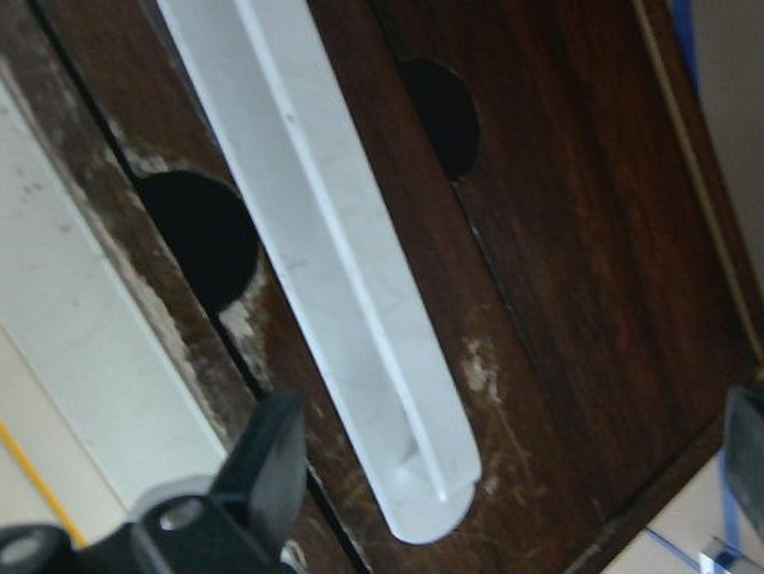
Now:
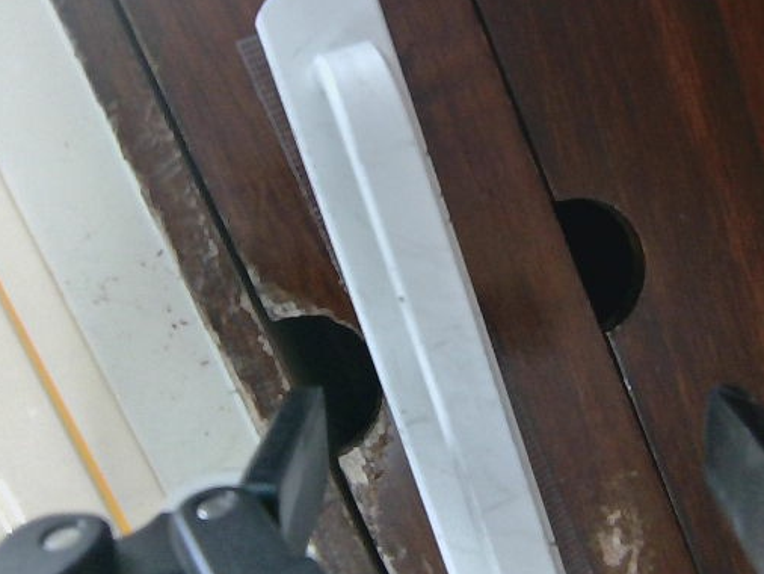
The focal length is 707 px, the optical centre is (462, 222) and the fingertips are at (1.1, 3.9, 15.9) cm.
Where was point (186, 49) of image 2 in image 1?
out of view
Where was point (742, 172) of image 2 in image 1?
[546, 41]
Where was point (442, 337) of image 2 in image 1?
[330, 152]
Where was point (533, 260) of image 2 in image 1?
[386, 116]
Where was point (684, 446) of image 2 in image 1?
[523, 281]
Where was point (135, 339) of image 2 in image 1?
out of view
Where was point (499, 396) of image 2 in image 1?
[385, 210]
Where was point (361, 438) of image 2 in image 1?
[241, 292]
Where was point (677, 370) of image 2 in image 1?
[512, 214]
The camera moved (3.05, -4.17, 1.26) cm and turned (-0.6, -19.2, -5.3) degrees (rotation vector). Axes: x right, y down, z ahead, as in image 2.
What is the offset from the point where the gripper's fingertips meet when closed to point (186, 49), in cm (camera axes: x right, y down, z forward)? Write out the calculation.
In image 1: out of view, so can't triangulate
Depth by eye ≈ 16.6 cm
Right of the camera = (x − centre x) × depth / focal length = (186 − 462) × 16.6 / 707 = -6.5 cm
Down from the camera = (y − centre y) × depth / focal length = (49 − 222) × 16.6 / 707 = -4.1 cm
From the fingertips = (right, down, depth) − fingertips = (-6.5, -4.1, 16.6) − (1.1, 3.9, 15.9) = (-7.6, -8.0, 0.7) cm
Would the fingertips close on that exact spot? no
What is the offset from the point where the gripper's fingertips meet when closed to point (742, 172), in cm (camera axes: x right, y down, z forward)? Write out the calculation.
In image 1: (546, 41)
Lens distortion: small
Without the rotation = (546, 41) rotated by (0.6, 19.2, 5.3) degrees = (826, 34)
Shift in y = 34 − 172 = -138 px
Pixels from centre = 34 − 222 = -188 px
Depth = (focal length × move down − pixels from centre × move ahead) / shift = (707 × (-4.17) − (-188) × 1.26) / (-138) = (-2948.19 − (-236.88)) / (-138) = -2711.31 / (-138) = 19.6 cm
Right of the camera = (x − centre x) × depth / focal length = (742 − 462) × 19.6 / 707 = 7.8 cm
Down from the camera = (y − centre y) × depth / focal length = (172 − 222) × 19.6 / 707 = -1.4 cm
From the fingertips = (right, down, depth) − fingertips = (7.8, -1.4, 19.6) − (1.1, 3.9, 15.9) = (6.7, -5.3, 3.7) cm
Would the fingertips close on that exact spot? no
